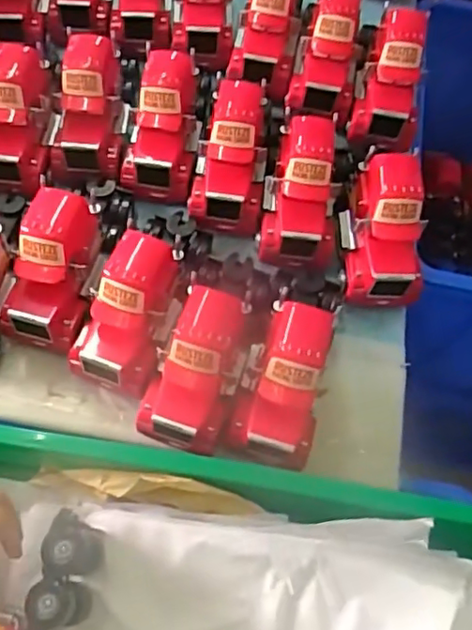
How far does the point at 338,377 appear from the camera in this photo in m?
0.60

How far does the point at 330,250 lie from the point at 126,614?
389mm

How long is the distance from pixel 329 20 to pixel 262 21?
81 millimetres

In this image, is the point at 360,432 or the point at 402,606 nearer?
the point at 402,606

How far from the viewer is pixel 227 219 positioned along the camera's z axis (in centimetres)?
64.2

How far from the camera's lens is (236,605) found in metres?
0.50

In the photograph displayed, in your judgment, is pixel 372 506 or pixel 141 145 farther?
pixel 141 145

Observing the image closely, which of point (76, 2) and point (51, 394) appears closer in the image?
point (51, 394)

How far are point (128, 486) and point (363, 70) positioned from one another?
542mm

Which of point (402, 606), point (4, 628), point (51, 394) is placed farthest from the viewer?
point (51, 394)

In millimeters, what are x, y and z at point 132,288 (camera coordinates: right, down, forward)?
(-87, -22, 503)

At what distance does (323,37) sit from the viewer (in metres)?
0.70

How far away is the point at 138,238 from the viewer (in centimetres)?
53.9

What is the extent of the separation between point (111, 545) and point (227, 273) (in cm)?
28.3

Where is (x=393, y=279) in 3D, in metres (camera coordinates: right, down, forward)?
(0.150, -0.034, 0.590)

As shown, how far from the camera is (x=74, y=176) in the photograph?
658mm

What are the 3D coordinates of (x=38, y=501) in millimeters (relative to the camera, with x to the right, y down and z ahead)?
(-171, 161, 510)

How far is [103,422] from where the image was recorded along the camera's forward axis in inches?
22.02

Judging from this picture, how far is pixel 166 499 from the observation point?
0.51 metres

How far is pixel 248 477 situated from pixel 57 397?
20.2 cm

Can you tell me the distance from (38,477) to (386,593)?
1.017 ft

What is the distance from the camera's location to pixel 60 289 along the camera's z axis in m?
0.54

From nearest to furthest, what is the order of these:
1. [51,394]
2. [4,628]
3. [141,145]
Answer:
1. [4,628]
2. [51,394]
3. [141,145]
